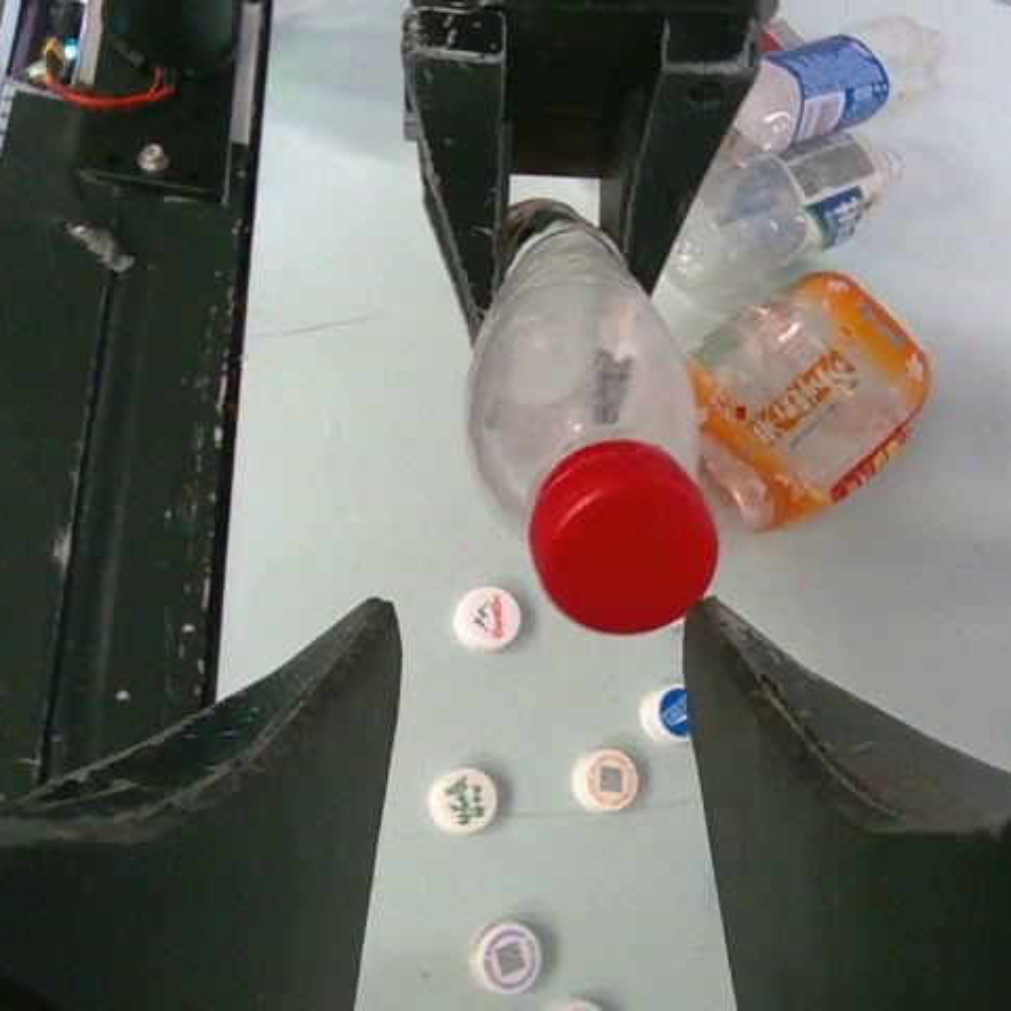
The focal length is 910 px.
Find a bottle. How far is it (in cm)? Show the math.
Pixel: (582, 405)
Endpoints: (468, 436), (694, 398)
Size in the image = √((694 − 468)² + (436 − 398)²) = 229 px
Physical size ≈ 4.8 cm
Distance = focal length × physical size ÷ size in the image = 910 × 4.8 ÷ 229 = 19.1 cm
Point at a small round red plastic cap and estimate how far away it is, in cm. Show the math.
Pixel: (624, 546)
Endpoints: (582, 448), (660, 625)
Size in the image = √((660 − 582)² + (625 − 448)²) = 193 px
Physical size ≈ 3.2 cm
Distance = focal length × physical size ÷ size in the image = 910 × 3.2 ÷ 193 = 15.1 cm
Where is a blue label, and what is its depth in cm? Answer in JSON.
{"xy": [835, 68], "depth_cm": 51.4}
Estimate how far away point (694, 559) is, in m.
0.150
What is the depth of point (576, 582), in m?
0.149
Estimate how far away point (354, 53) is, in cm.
54.4
